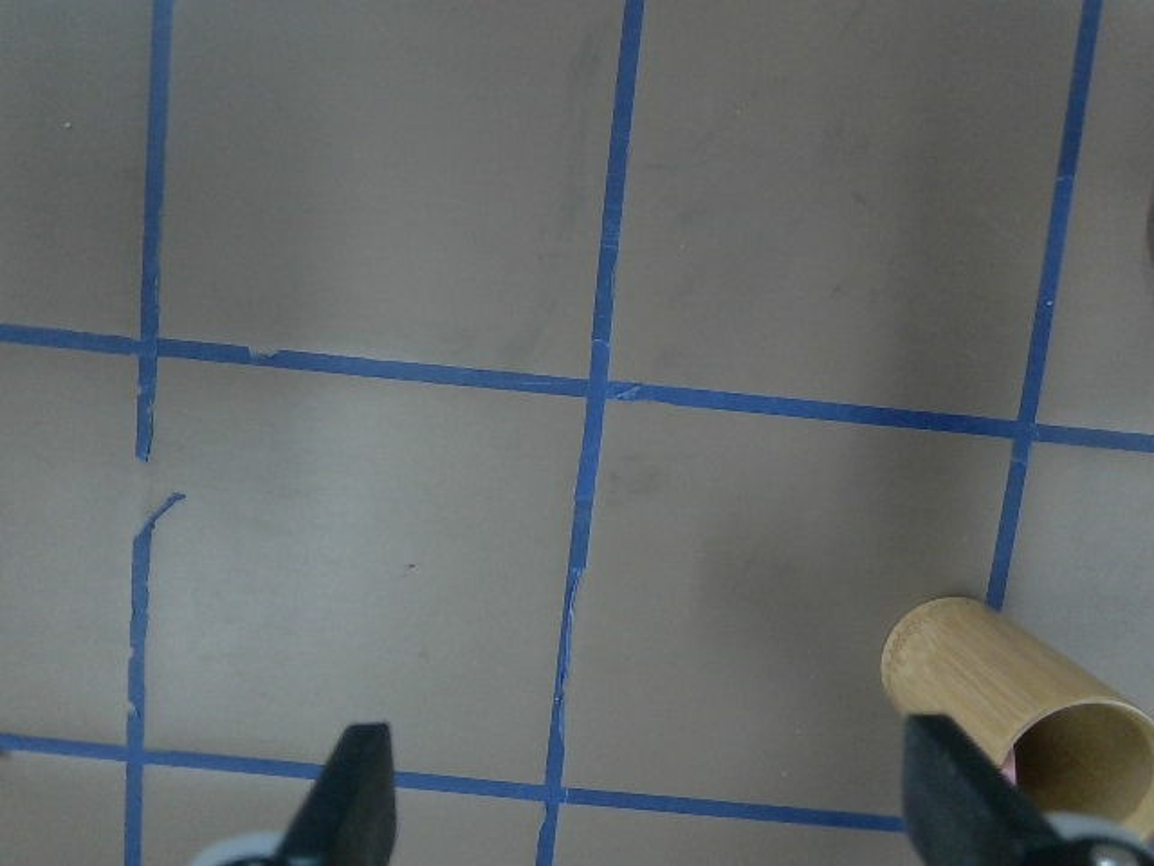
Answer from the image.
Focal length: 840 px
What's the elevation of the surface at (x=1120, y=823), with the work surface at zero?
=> It's 11.4 cm up.
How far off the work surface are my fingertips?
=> The drop is 30.7 cm.
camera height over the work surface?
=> The camera is at 45.8 cm.
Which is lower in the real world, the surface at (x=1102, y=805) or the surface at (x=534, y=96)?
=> The surface at (x=534, y=96) is lower.
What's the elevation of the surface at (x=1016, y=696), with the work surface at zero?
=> It's 11.1 cm up.
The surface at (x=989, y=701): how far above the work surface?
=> It's 10.2 cm up.
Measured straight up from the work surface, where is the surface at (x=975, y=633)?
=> Its height is 4.9 cm.
